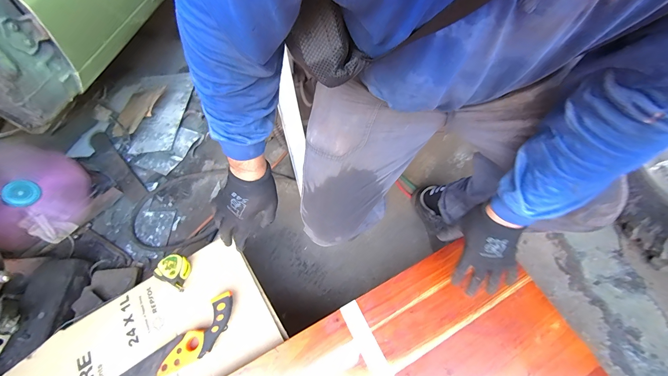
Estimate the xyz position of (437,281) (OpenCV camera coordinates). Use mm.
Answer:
(233, 209, 652)

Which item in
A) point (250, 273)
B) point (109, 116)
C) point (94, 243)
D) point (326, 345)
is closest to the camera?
point (326, 345)

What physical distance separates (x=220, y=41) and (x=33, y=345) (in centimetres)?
105.8

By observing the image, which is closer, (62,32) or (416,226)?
(62,32)

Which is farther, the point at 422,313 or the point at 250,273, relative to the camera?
the point at 250,273

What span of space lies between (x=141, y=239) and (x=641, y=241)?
64.40 inches

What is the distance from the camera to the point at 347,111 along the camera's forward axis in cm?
49.2

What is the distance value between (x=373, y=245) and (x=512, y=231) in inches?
21.24

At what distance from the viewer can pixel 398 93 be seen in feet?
1.26

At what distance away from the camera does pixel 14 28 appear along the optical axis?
647 millimetres

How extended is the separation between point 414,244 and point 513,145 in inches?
22.28

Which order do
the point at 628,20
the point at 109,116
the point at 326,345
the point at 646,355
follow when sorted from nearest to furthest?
the point at 628,20
the point at 326,345
the point at 646,355
the point at 109,116

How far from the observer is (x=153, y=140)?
1.27 m

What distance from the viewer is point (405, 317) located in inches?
24.49

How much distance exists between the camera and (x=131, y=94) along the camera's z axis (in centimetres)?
147.4

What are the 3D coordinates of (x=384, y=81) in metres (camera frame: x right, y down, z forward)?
(0.067, -0.141, 0.387)

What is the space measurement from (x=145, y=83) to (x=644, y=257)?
2208 mm

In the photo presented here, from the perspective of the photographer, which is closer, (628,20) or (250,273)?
(628,20)

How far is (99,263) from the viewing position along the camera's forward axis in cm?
97.7

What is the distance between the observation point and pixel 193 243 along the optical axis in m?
1.01

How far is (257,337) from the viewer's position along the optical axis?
2.043ft

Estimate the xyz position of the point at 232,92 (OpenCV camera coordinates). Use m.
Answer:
(-0.131, -0.123, 0.376)

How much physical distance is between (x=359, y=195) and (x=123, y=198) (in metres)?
1.05
